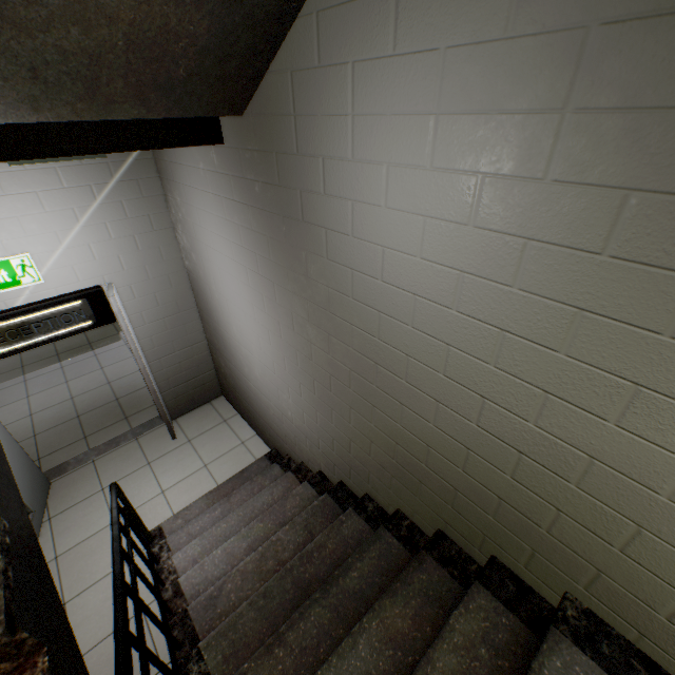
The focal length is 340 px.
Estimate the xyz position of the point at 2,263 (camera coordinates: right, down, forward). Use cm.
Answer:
(-285, -63, 287)

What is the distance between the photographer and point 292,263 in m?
2.14

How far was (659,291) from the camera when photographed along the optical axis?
0.86 meters

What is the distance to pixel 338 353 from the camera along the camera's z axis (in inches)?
84.7

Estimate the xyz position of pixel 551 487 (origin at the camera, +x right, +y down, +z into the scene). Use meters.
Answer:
(0.85, 0.60, 1.34)

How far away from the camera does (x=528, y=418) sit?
1291mm

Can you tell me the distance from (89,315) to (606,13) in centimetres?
797

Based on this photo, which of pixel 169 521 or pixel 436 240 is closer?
pixel 436 240

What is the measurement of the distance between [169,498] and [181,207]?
3095 millimetres

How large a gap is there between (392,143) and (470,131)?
32 centimetres

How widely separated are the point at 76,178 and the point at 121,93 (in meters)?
2.13

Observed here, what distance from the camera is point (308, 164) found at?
1669 mm

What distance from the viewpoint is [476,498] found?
1.69 meters

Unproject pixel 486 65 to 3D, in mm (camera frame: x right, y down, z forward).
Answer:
(422, -768, 955)

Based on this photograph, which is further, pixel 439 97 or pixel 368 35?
pixel 368 35

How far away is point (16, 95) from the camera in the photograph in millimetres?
1247

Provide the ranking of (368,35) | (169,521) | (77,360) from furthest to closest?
1. (77,360)
2. (169,521)
3. (368,35)

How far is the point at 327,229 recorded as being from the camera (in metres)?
1.75

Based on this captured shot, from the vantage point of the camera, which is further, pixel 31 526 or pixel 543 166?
pixel 31 526

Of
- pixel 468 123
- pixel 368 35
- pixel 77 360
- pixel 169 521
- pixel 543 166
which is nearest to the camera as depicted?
pixel 543 166

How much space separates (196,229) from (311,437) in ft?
7.27

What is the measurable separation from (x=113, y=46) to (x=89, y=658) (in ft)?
13.1

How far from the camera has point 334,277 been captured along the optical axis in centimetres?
187
